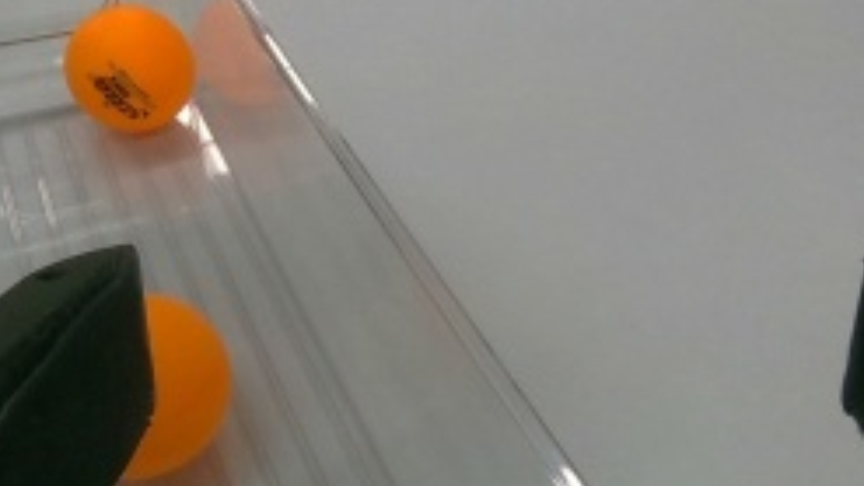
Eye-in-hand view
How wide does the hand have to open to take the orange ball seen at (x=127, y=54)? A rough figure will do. Around 0.04 meters
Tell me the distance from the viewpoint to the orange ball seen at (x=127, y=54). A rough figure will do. Around 0.23 meters
